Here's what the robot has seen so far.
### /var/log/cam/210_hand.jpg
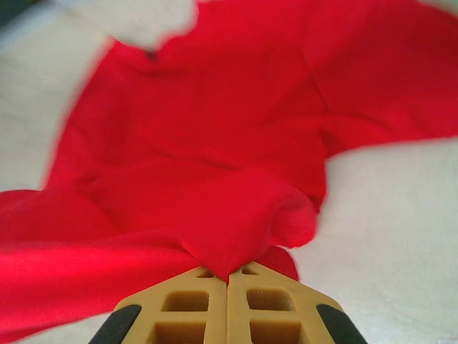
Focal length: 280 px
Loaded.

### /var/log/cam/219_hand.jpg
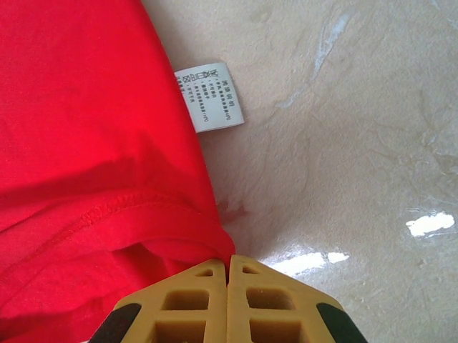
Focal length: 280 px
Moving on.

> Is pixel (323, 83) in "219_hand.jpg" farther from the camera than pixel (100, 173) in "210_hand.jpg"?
no
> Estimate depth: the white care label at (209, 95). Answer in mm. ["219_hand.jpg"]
132 mm
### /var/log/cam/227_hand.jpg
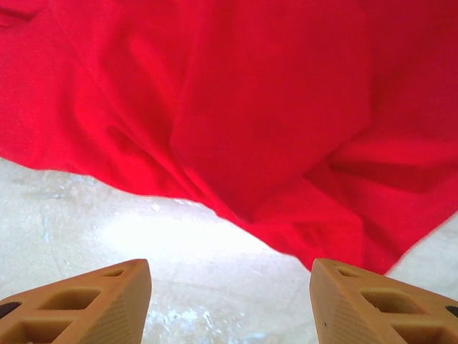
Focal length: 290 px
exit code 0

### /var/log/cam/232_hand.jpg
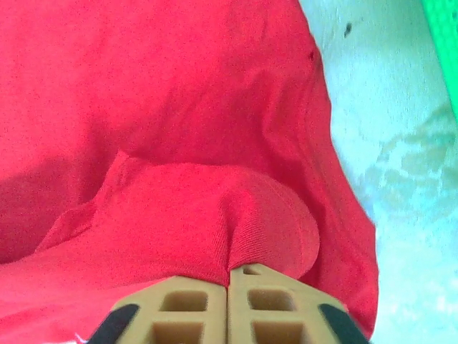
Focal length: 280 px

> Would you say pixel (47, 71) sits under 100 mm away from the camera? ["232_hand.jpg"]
no
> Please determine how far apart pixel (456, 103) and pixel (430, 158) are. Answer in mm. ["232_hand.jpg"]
38 mm
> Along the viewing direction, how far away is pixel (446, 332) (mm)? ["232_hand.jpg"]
203 mm
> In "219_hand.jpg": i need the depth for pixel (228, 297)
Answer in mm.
67 mm
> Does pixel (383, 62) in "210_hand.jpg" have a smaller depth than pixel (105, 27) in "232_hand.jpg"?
no
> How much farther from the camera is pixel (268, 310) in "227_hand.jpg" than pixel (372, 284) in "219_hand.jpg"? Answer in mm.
70 mm
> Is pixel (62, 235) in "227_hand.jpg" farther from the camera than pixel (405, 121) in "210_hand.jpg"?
no
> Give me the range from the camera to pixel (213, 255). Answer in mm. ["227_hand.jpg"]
189 mm
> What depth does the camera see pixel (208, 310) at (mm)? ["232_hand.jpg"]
62 mm
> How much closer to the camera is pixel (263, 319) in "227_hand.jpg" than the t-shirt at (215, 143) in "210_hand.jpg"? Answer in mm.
157 mm
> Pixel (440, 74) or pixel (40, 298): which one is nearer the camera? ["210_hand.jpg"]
pixel (40, 298)
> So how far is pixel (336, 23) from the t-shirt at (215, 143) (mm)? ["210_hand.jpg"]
188 mm
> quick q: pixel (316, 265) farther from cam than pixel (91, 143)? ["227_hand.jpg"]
no
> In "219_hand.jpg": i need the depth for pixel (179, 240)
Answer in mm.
115 mm
